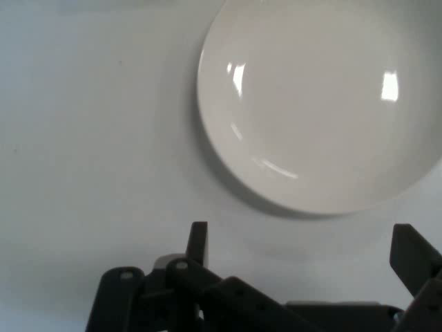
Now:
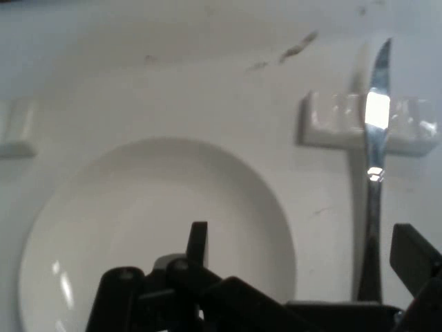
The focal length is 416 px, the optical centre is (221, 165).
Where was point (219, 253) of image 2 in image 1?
[371, 83]
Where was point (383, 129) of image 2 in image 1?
out of view
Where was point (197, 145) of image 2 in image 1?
out of view
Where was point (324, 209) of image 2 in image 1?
out of view
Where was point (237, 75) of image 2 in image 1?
out of view
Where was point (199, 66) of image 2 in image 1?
out of view
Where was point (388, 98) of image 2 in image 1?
out of view
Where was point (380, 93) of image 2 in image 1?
out of view
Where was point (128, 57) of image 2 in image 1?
out of view
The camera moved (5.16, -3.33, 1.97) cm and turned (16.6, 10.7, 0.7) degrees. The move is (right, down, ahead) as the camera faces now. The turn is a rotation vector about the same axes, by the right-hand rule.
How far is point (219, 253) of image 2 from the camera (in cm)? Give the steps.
In image 1: (371, 83)
Lens distortion: small
With the camera's turn undone = (371, 83) rotated by (-16.6, -10.7, -0.7) degrees = (286, 205)
Parallax in x = 286 - 219 = 67 px
Pixels from centre = 286 - 221 = 65 px
Depth = (focal length * move right - pixels from centre * move ahead) / parallax = (416 * 5.16 - 65 * 1.97) / 67 = (2146.56 - 128.05) / 67 = 2018.51 / 67 = 30.1 cm
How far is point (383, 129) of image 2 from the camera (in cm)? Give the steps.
In image 1: out of view, so can't triangulate
Depth by eye ~ 33.1 cm
